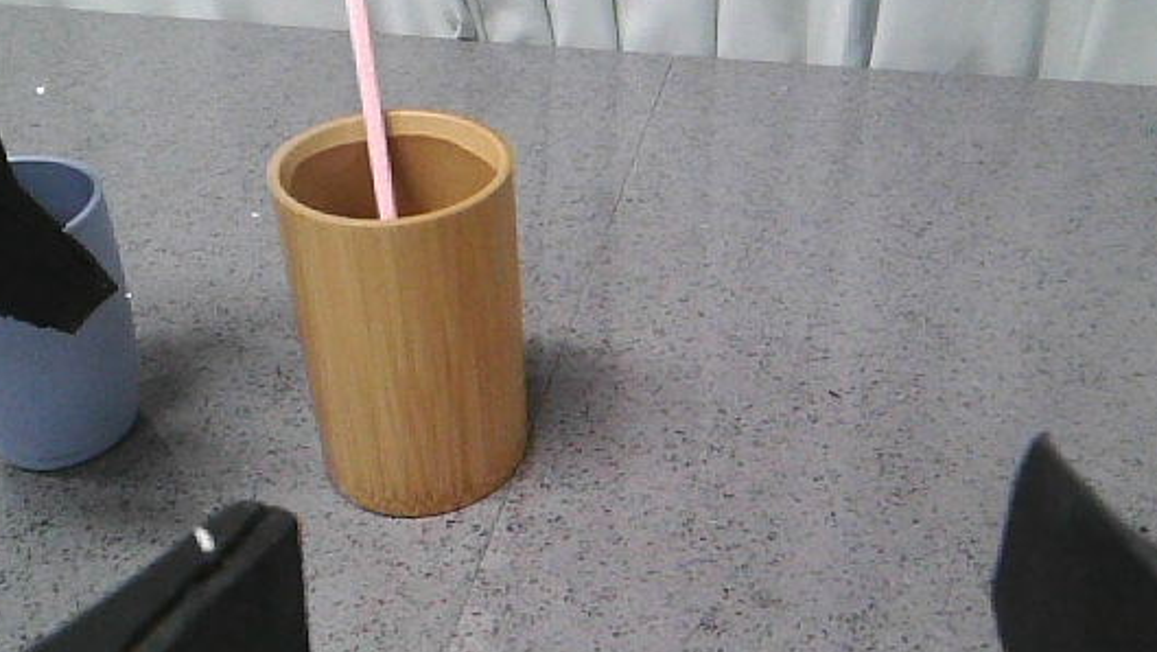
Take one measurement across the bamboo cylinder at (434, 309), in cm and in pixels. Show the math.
Physical size: about 7.8 cm
Edge pixels: (297, 327), (521, 299)
Size in pixels = sqrt((521 - 297)^2 + (327 - 299)^2) = 226 px
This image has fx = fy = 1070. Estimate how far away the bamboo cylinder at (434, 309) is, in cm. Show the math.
Depth = focal length * physical size / size in pixels = 1070 * 7.8 / 226 = 36.9 cm
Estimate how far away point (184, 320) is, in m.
0.510
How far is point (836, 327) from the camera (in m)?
0.506
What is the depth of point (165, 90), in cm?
72.3
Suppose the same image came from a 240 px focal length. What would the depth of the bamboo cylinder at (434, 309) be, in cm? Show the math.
Depth = focal length * physical size / size in pixels = 240 * 7.8 / 226 = 8.3 cm
